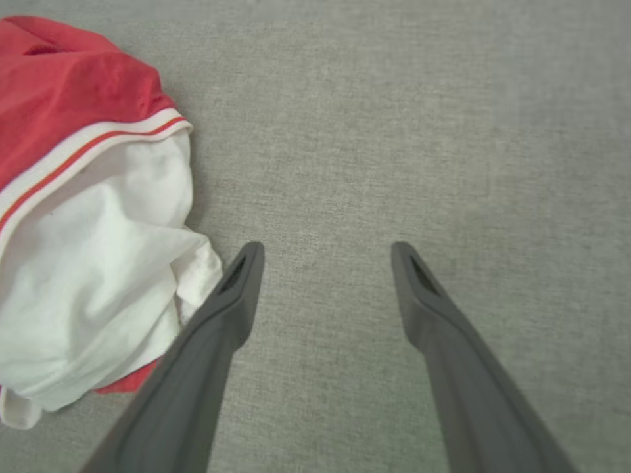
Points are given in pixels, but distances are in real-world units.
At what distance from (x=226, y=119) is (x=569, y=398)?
217 mm

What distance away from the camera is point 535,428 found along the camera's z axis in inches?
2.12

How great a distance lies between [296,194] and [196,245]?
55 millimetres

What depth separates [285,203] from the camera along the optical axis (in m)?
0.166

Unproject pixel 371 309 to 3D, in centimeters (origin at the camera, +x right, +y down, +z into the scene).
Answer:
(2.6, 3.4, 14.8)

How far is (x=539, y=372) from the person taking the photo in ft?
0.433

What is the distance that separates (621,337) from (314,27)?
0.232 metres

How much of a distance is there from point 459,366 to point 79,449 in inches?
7.68

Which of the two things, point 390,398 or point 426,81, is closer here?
point 390,398

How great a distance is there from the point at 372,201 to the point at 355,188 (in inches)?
0.43

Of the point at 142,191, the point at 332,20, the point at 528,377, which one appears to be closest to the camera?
the point at 528,377

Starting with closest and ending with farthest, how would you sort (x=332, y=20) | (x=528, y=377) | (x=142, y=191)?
(x=528, y=377) < (x=142, y=191) < (x=332, y=20)

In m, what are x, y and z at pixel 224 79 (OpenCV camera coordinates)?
(-0.056, -0.097, 0.197)

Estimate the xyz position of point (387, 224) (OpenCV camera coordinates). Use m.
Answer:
(0.035, -0.006, 0.156)

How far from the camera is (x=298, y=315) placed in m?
0.153

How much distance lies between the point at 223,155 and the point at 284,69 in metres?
0.065

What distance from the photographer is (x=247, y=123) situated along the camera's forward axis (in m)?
0.184

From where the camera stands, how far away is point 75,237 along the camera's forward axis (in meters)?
0.135

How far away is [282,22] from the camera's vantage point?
0.676ft

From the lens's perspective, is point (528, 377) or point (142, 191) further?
point (142, 191)

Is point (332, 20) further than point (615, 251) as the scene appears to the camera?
Yes

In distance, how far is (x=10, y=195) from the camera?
12.8 cm

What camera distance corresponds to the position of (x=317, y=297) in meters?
0.153
